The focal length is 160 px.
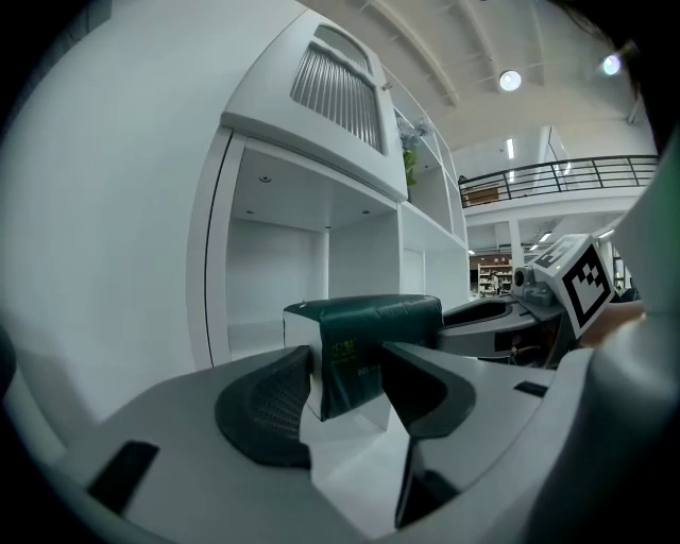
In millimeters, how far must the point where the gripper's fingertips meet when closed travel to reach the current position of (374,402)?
316

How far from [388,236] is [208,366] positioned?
314mm

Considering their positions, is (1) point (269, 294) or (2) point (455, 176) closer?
(1) point (269, 294)

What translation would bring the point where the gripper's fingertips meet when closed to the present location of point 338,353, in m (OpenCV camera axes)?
(-0.010, -0.006, -0.025)

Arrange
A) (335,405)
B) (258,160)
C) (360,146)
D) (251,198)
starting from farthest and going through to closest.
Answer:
(251,198), (360,146), (258,160), (335,405)

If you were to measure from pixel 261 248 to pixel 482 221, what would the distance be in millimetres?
4667

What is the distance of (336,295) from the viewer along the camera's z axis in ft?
1.369

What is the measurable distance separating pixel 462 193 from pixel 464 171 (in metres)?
1.439

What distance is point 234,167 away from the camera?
116 mm

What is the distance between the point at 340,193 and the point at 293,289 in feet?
0.867

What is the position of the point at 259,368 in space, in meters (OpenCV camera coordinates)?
(-0.037, 0.045, 0.061)

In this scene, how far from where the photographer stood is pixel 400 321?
106 mm

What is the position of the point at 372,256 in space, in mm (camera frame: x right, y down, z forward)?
(63, -27, 321)

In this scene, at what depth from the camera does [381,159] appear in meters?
0.227

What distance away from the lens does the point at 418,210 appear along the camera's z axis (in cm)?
33.0

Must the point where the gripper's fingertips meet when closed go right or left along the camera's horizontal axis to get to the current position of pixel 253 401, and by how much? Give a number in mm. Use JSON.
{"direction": "left", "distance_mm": 40}

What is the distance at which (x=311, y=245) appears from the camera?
0.431 m

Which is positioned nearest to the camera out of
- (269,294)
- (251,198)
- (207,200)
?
(207,200)

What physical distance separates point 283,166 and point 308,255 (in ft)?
0.918

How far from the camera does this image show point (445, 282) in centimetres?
78.7

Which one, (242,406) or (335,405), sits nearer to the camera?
(242,406)

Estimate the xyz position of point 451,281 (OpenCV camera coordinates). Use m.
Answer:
(0.591, 0.061, 0.765)

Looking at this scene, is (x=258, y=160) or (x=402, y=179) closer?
(x=258, y=160)

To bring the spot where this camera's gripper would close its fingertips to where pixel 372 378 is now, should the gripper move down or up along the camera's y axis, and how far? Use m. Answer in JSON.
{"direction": "down", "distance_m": 0.019}

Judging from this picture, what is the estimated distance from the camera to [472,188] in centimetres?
344.3

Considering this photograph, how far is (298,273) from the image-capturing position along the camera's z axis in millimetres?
405

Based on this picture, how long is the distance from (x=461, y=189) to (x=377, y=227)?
5.247 m
